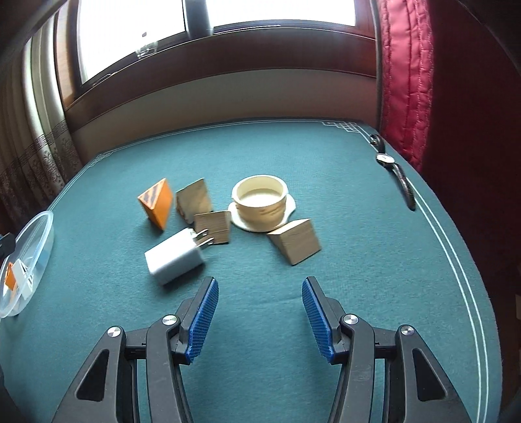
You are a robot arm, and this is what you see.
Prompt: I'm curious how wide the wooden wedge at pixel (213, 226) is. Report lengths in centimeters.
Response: around 3.2 cm

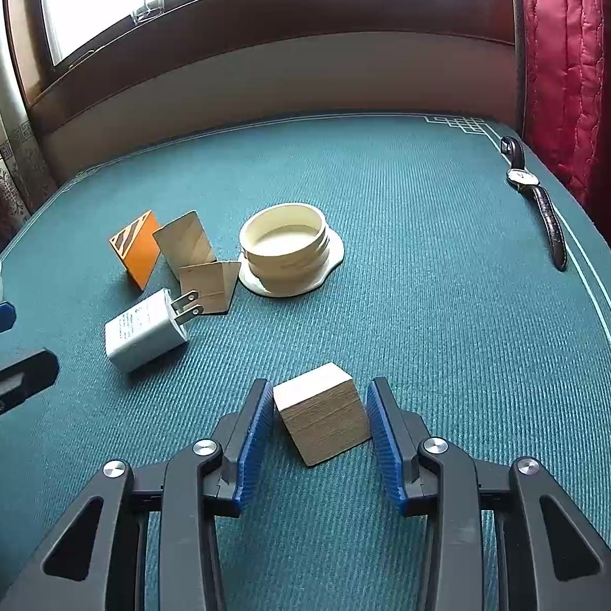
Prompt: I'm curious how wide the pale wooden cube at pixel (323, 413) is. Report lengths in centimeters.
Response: around 2.9 cm

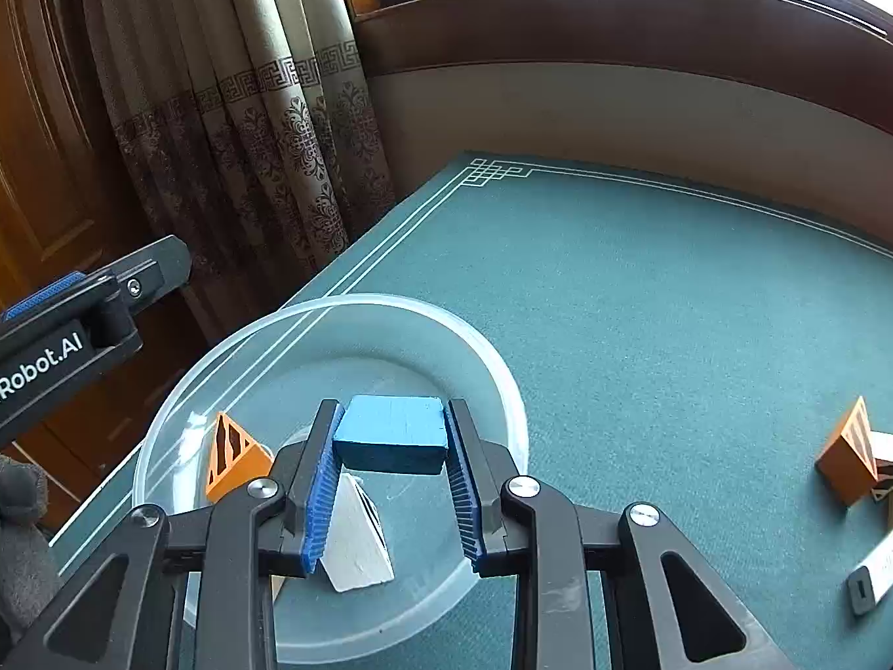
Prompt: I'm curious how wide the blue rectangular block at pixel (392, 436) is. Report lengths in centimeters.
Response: around 3.0 cm

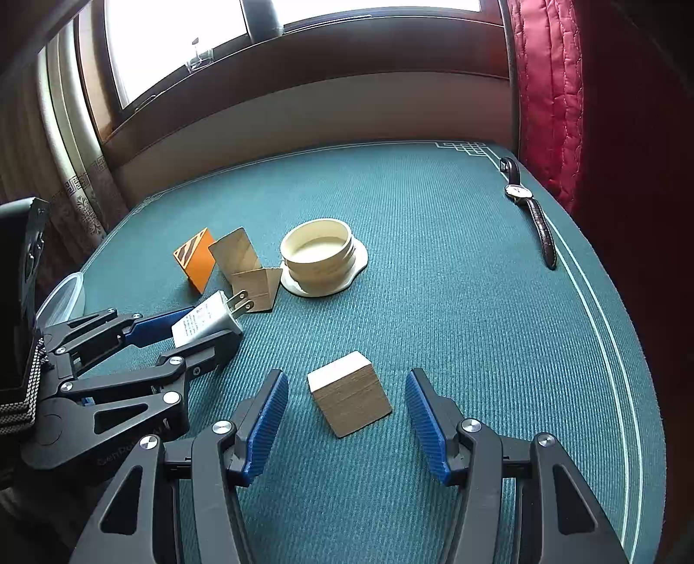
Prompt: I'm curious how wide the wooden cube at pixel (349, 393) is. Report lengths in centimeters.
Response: around 2.9 cm

